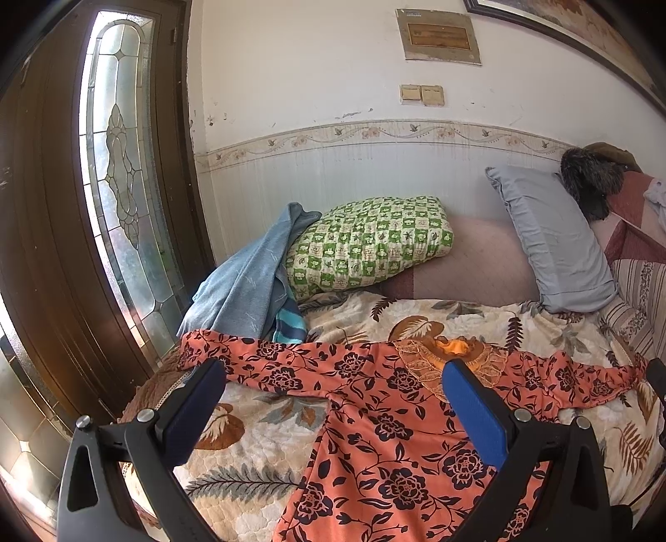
Operator: Camera distance of the spot at pixel x=523, y=246 in centimetres? Leave out the unit.
Robot: 66.1
Operator: Along the viewing direction, how far away is the spot at pixel x=349, y=275 in centimetres? Leave out the unit.
Robot: 70.5
Operator: Depth of the spot at pixel x=148, y=104 from the viewer in centimetres? Leave out the unit.
Robot: 64.3
Operator: I want to know how far the spot at pixel x=408, y=362 is from the camera. (in centimetres) Leave out the unit.
Robot: 52.6
Operator: How far away does the spot at pixel x=179, y=282 sit from the point where this was shot in centimetres? Leave out the unit.
Robot: 101.2
Operator: From the camera's point of view, which is nearer: the spot at pixel x=340, y=365 or the spot at pixel x=216, y=156?
Robot: spot at pixel x=340, y=365
